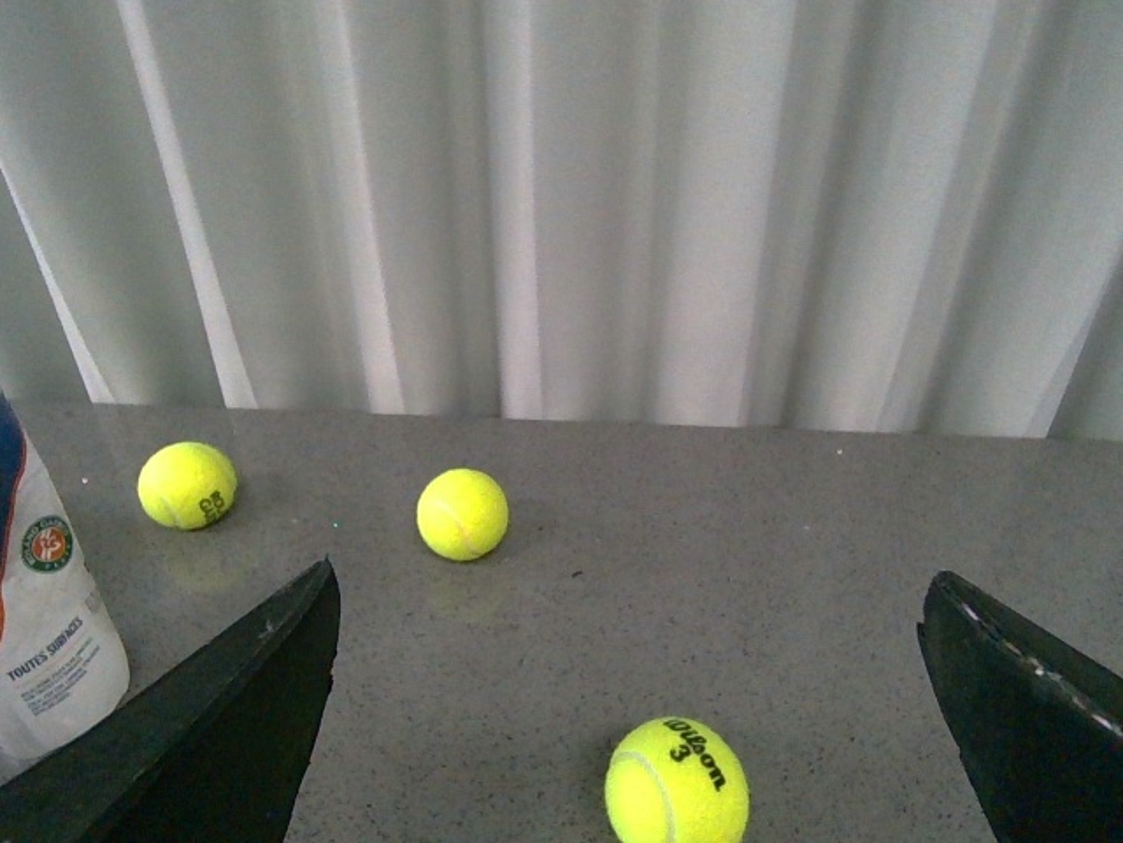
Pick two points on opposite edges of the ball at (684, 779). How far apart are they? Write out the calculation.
Actual size ~ 6.5 cm
Opposite edges: (606, 779), (746, 779)
Apparent size = 746 - 606 = 140 px
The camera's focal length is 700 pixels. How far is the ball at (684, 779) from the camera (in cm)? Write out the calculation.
Depth = focal length * actual size / apparent size = 700 * 6.5 / 140 = 32.5 cm
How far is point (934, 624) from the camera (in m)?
0.096
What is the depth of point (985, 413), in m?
0.704
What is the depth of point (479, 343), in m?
0.699
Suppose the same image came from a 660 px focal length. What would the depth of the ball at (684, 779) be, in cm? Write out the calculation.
Depth = focal length * actual size / apparent size = 660 * 6.5 / 140 = 30.6 cm
